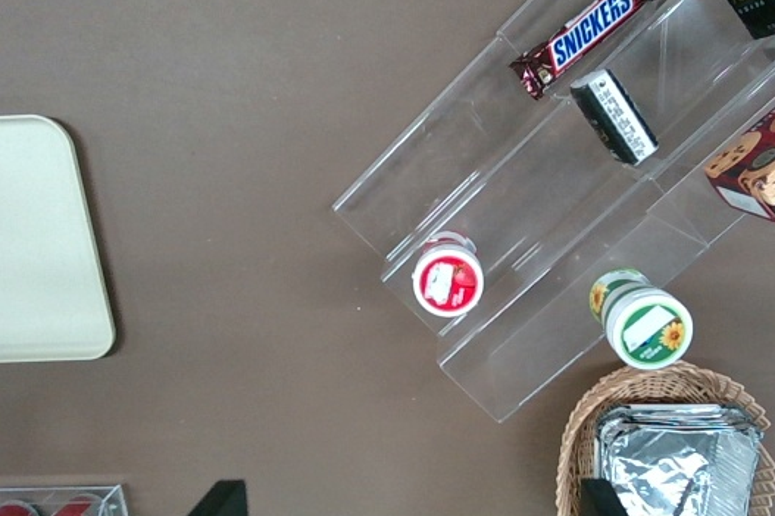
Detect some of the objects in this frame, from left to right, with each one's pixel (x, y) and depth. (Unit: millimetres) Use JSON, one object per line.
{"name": "white round container", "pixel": [447, 278], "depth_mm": 417}
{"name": "chocolate candy bar", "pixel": [611, 112], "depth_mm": 413}
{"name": "white round container", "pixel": [644, 325], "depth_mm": 383}

